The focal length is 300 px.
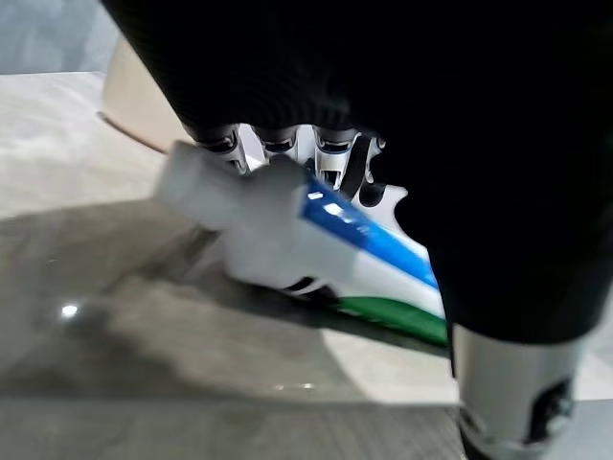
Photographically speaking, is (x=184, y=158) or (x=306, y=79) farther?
(x=184, y=158)

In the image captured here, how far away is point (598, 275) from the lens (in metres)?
0.049

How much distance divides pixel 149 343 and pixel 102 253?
0.045 metres

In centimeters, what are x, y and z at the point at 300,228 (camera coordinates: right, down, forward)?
(-0.5, -0.7, 10.6)

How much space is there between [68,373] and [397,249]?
116 mm

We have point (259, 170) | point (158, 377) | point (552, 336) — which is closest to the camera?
point (552, 336)

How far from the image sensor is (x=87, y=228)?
0.109m

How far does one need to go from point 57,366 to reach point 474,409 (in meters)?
0.097

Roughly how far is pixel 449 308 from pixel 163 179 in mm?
88

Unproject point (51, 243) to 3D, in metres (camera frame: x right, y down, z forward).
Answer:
(-0.082, -0.001, 0.094)

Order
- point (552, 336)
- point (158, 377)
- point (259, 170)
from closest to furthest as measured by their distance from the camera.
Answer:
point (552, 336), point (158, 377), point (259, 170)

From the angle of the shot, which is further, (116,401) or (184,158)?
(184,158)

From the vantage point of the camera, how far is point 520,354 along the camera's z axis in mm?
58

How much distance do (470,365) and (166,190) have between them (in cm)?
9.6

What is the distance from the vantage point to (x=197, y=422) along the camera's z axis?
2.94 inches

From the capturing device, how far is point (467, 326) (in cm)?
6.1

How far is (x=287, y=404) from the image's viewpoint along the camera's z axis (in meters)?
0.095

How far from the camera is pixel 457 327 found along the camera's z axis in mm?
64

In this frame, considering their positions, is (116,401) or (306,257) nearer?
(116,401)

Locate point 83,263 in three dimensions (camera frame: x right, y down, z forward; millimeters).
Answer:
(-71, 5, 93)

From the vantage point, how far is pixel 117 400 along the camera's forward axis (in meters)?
0.067

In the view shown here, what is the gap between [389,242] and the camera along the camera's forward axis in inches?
5.13

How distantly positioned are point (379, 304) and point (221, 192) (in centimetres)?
8.3
